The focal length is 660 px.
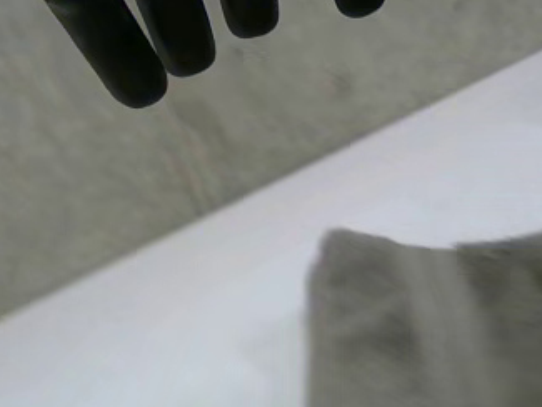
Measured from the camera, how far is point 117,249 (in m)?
0.711

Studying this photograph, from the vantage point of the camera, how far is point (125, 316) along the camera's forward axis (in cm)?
57.9

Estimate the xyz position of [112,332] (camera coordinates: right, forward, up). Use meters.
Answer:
(-0.129, 0.560, -0.107)

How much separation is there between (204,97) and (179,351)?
31.9 cm

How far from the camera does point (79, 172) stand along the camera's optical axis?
0.681 metres

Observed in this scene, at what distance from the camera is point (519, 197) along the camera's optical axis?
51.4 centimetres

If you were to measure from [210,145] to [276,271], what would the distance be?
0.226 meters

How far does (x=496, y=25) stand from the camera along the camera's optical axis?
86.7cm

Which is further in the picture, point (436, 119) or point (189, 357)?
point (436, 119)

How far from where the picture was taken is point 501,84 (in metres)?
0.816

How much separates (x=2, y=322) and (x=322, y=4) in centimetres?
47.7

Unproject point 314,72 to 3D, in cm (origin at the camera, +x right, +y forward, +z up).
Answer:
(5.2, 76.8, 15.4)

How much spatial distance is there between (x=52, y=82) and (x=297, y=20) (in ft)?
0.891

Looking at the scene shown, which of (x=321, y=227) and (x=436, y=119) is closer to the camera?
(x=321, y=227)

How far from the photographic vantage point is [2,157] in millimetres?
649

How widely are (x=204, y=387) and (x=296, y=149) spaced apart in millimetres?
394

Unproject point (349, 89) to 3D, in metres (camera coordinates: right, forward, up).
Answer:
(0.096, 0.791, 0.139)

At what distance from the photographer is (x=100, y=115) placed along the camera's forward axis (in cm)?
67.9

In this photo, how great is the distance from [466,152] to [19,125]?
432mm

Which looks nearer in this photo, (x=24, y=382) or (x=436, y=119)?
(x=24, y=382)

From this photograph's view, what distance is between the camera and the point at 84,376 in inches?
20.03
